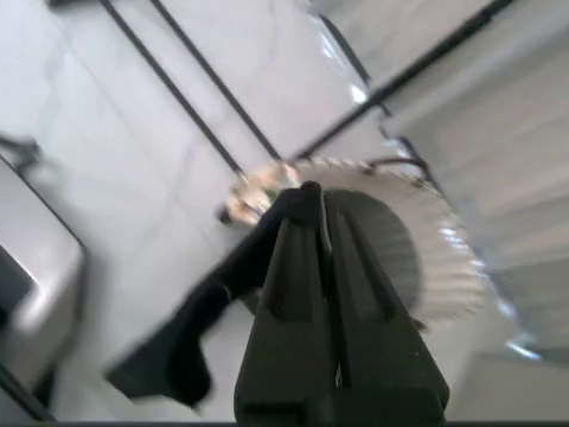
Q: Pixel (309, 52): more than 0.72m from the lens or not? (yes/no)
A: yes
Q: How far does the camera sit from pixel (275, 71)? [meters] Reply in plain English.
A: Looks like 1.31m.
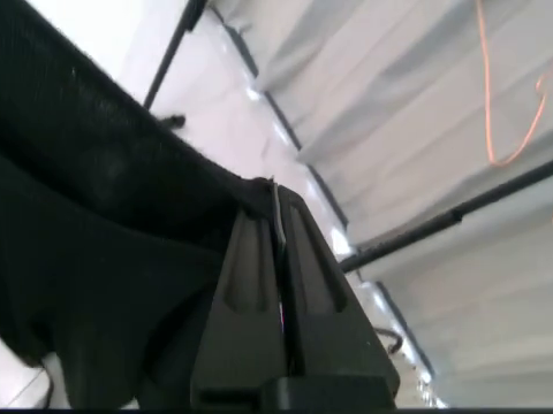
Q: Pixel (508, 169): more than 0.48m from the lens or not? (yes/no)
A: yes
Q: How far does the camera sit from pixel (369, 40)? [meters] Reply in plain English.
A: Looks like 1.32m.
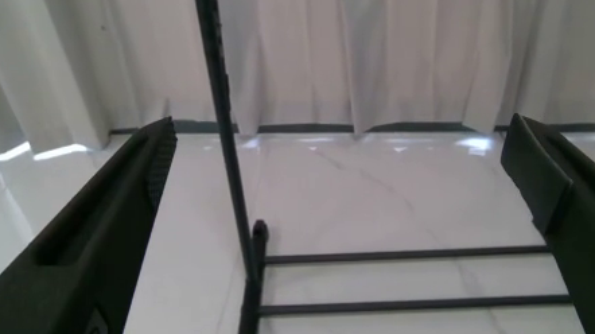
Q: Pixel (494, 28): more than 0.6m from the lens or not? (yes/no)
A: yes
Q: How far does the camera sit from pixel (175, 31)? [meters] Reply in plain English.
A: Looks like 1.37m.
